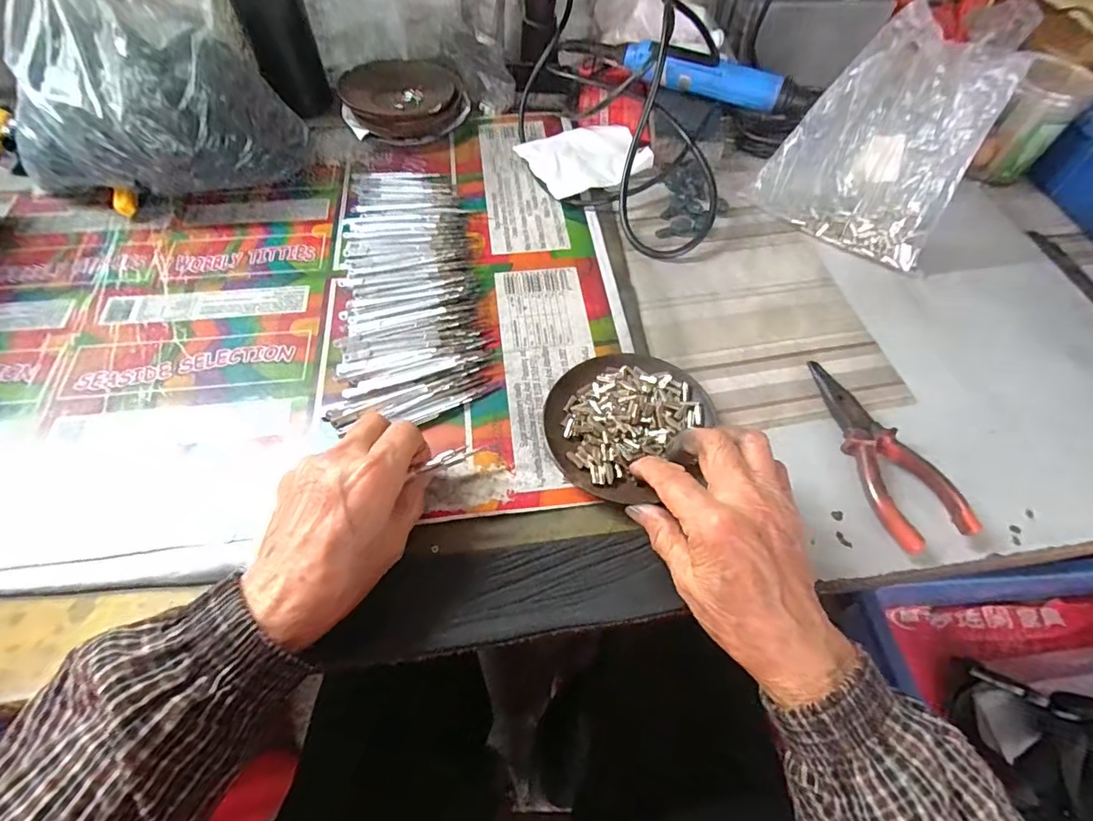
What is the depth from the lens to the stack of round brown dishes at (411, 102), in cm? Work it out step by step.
Edge pixels: (340, 102), (469, 102)
Physical size across the view ≈ 13.8 cm
Apparent size = 469 − 340 = 129 px
Focal length ≈ 510 px
Depth = focal length × physical size / apparent size = 510 × 13.8 / 129 = 54.6 cm
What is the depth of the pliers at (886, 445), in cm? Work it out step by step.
Edge pixels: (808, 361), (981, 531)
Physical size across the view ≈ 16.8 cm
Apparent size = √((981 − 808)² + (531 − 361)²) = 243 px
Depth = focal length × physical size / apparent size = 510 × 16.8 / 243 = 35.3 cm
